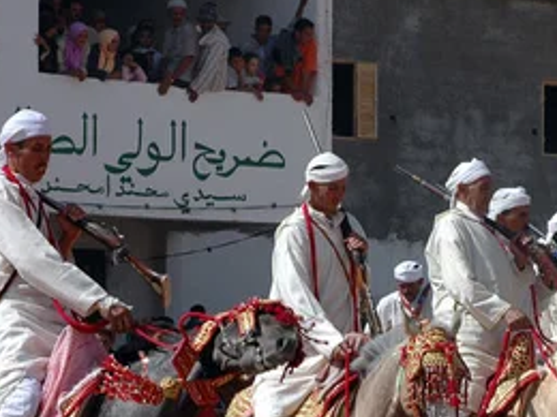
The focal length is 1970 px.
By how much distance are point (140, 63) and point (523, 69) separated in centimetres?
773

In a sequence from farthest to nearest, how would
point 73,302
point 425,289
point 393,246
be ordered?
point 393,246 > point 425,289 > point 73,302

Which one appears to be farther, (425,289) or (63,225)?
(425,289)

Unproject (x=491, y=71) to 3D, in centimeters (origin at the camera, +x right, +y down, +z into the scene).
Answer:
(303, -195, 2799)

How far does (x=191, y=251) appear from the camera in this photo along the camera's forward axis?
2428cm

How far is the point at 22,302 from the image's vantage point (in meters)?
9.49

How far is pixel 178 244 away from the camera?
24.2 metres

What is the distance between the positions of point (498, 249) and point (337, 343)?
86.9 inches

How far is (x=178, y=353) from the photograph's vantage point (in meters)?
8.86

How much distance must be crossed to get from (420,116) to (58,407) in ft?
60.7

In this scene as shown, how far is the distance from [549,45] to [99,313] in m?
20.3

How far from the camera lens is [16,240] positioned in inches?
364

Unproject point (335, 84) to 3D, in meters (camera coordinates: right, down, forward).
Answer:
(0.77, -1.68, 26.71)

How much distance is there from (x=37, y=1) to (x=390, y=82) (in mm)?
6817

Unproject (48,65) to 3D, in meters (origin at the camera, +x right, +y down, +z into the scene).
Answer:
(-2.49, -1.55, 21.73)

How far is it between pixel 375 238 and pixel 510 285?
14.8 metres

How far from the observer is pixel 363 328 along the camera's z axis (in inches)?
447

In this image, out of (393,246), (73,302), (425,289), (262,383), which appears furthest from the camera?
(393,246)

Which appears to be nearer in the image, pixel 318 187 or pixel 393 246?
pixel 318 187

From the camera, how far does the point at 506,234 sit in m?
12.1

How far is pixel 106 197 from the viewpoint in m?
21.8

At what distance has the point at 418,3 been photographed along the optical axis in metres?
27.3

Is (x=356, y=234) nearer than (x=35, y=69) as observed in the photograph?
Yes
